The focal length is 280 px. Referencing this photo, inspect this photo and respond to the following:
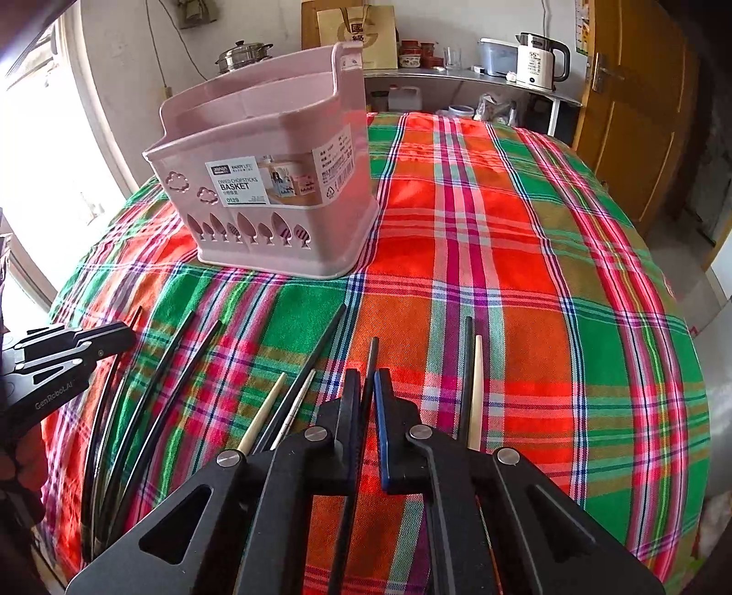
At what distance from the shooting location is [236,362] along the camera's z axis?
151mm

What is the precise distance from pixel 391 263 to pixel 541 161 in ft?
0.94

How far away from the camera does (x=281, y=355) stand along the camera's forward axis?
153 millimetres

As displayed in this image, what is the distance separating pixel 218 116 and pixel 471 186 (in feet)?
0.74

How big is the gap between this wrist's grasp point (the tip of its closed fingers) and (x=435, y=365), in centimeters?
3.8

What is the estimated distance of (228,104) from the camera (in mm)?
135

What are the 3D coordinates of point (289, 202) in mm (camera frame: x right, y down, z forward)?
(-41, -57, 144)

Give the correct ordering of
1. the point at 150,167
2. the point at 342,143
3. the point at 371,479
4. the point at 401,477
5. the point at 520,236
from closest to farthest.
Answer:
the point at 401,477 → the point at 371,479 → the point at 342,143 → the point at 520,236 → the point at 150,167

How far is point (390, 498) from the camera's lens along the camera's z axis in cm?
10.4

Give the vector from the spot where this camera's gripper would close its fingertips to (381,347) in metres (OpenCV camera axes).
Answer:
(0.008, -0.015, 0.020)

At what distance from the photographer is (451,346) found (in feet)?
0.47

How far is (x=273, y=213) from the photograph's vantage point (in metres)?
0.15

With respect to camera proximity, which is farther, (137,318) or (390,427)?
(137,318)

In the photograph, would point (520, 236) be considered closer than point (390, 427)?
No

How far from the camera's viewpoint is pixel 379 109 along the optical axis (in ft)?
3.69

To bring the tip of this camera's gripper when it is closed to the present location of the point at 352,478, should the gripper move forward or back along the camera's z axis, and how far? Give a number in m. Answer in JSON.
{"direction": "back", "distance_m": 0.062}

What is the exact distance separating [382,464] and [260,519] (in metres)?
0.04

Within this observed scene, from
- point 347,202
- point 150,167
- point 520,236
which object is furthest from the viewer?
point 150,167

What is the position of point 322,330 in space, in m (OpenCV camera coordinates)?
(-0.024, 0.013, 0.159)

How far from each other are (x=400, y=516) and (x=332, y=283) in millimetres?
138

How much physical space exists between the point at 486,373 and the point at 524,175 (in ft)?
0.80

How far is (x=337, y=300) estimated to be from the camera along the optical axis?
0.17m

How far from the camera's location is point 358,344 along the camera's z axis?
15.1 centimetres

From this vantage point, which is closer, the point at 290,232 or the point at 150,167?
the point at 290,232

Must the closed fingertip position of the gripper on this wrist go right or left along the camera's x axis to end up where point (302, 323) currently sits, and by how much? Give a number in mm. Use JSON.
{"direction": "left", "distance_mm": 37}

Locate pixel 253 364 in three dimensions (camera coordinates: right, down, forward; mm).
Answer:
(-63, 33, 150)

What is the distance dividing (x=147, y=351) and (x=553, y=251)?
1.035 feet
